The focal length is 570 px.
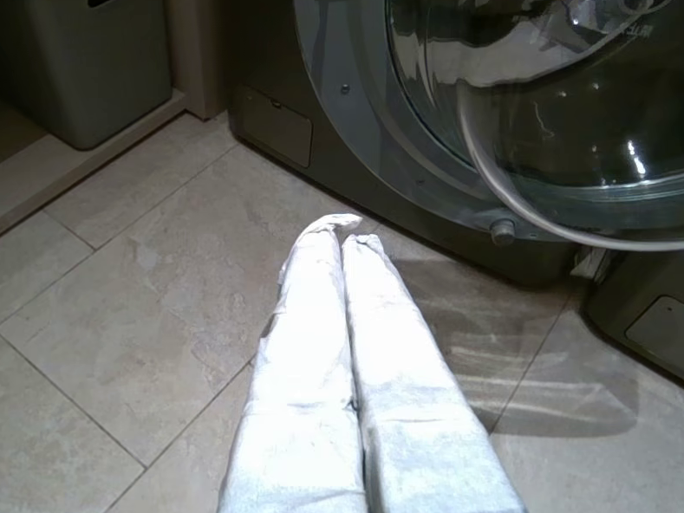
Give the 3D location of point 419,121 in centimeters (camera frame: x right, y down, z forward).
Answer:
(6.8, -12.3, 53.9)

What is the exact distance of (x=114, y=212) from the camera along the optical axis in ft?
3.345

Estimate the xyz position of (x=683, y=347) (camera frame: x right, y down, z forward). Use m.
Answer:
(0.484, 0.130, 0.864)

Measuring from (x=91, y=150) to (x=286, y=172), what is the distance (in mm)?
373

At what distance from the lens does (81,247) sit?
0.961 metres

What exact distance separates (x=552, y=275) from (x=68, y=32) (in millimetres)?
860

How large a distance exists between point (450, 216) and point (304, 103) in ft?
1.420

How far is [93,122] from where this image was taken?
3.325ft

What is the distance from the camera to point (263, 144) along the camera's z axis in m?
1.097

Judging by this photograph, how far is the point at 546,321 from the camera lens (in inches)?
38.23

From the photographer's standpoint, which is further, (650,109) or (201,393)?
(201,393)

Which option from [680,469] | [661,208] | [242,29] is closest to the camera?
[661,208]

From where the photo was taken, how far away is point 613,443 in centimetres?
84.5

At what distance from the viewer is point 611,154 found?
22.92 inches

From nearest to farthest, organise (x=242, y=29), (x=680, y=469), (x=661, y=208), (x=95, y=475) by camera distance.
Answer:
(x=661, y=208) → (x=95, y=475) → (x=680, y=469) → (x=242, y=29)

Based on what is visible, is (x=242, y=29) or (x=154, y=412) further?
(x=242, y=29)

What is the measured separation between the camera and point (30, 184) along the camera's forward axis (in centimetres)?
97.5

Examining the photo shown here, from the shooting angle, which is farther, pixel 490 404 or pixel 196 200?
pixel 196 200

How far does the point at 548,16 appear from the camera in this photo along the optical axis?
0.495 m

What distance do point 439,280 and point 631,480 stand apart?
40.0 cm

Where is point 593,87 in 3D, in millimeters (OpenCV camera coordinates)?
(224, -152, 547)

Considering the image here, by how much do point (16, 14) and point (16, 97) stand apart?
0.850ft

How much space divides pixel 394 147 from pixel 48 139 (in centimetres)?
78.9
